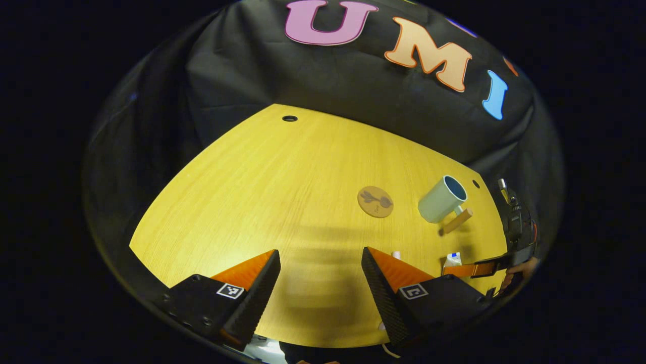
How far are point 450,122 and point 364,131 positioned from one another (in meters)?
0.391

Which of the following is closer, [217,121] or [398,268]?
[398,268]

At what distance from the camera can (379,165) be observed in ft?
1.392

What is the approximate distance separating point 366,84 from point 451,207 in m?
0.508

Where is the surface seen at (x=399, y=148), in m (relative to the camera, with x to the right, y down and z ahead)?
(0.277, -0.154, 0.524)

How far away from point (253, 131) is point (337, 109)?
334mm

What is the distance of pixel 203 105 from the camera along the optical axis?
472 mm

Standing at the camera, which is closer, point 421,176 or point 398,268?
point 398,268

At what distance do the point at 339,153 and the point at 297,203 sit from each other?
205 millimetres

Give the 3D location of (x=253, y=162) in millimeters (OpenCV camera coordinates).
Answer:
(-157, -62, 336)

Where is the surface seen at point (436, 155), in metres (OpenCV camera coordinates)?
(0.507, -0.155, 0.583)

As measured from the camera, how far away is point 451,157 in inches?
23.20

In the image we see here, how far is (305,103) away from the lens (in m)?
0.552

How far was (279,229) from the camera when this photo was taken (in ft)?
0.810

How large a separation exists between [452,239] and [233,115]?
0.905 m

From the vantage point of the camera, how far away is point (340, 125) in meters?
0.540

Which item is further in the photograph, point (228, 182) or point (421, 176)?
point (421, 176)

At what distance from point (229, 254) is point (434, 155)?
0.776m

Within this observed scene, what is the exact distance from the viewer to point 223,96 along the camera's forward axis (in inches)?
18.30

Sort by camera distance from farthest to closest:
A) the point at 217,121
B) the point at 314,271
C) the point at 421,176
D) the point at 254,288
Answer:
the point at 217,121 > the point at 421,176 > the point at 314,271 > the point at 254,288

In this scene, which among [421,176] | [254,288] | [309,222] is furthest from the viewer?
[421,176]

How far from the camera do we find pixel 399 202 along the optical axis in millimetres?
346

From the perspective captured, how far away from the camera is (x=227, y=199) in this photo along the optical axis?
0.851ft
